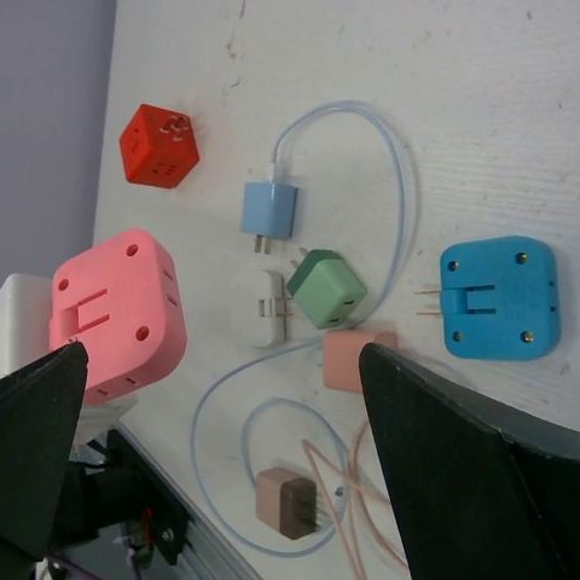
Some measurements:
Suppose something hits the orange block at (160,154) on the side opposite the blue plug at (500,280). Does the orange block at (160,154) move left or right in the image?
Right.
Sorting by position in the frame with the lowest in the image listed first, which of the pink plug at (116,293) or the orange block at (160,154) comes first?
The pink plug.
If air were blown at the blue plug at (500,280) from the outside inward toward the photo's middle, which way would the blue plug at (500,280) be pushed, left or right?
Left.
Where would you grab the pink plug at (116,293), its left or right side, to pull it in toward the middle of the image?
Right.
Would packing the orange block at (160,154) away shrink the tally of items left of the gripper in the camera's view?
Yes.
If the image were displayed upside down on a monitor, which of the orange block at (160,154) or the pink plug at (116,293) would a viewer see further down the screen?
The orange block.
